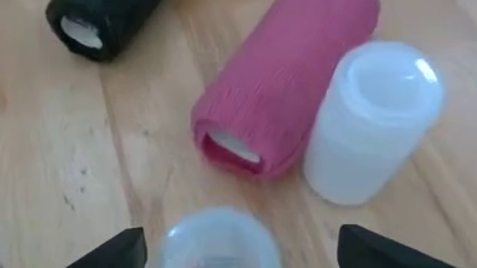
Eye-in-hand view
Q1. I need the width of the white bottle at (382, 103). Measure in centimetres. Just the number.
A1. 3.2

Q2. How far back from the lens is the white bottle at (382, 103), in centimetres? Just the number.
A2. 11.7

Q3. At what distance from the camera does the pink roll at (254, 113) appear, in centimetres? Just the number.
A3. 14.5

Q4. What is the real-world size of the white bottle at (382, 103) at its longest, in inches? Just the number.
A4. 2.5

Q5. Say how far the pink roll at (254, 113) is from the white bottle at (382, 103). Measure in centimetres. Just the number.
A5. 4.4

